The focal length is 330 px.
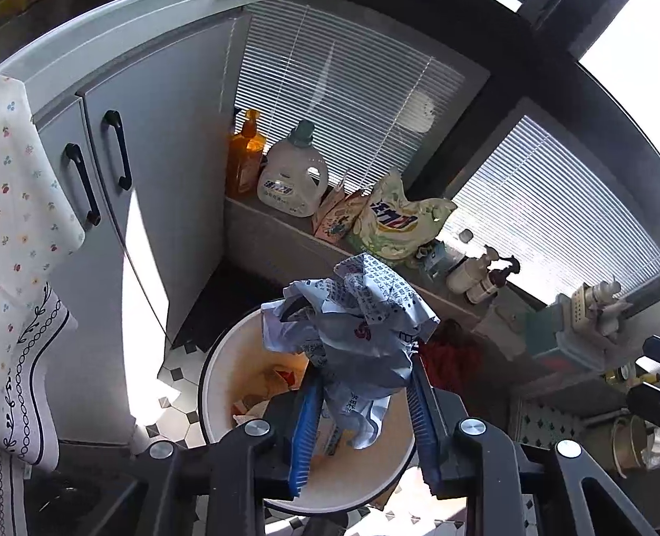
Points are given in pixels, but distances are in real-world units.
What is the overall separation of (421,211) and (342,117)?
27.6 centimetres

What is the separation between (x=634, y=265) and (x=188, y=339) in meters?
1.376

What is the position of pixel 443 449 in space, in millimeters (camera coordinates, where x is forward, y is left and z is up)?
(65, -26, -43)

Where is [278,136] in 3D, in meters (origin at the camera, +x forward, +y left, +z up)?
(0.762, 0.135, 0.329)

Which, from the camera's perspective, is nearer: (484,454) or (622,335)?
(484,454)

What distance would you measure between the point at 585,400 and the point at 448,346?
0.891 m

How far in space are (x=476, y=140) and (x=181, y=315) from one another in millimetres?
858

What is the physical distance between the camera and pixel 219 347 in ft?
1.028

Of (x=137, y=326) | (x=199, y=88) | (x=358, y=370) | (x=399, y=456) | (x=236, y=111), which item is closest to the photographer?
(x=358, y=370)

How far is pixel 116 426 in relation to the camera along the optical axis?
571mm

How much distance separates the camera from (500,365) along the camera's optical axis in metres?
0.990

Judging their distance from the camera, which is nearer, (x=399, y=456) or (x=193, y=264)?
(x=399, y=456)

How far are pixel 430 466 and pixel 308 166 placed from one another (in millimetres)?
698

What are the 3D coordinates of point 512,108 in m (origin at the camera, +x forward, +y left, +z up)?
(0.506, -0.346, 0.321)

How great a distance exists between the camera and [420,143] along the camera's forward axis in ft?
2.155

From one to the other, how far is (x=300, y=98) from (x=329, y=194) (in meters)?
0.250

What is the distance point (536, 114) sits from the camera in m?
0.490

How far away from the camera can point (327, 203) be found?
2.543 feet

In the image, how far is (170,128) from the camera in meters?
0.399

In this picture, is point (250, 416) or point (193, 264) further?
point (193, 264)

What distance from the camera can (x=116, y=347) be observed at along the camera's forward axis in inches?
19.63

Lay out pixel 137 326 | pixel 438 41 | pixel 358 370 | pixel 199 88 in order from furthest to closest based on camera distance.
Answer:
pixel 137 326
pixel 438 41
pixel 199 88
pixel 358 370

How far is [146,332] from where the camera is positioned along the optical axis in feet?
2.058
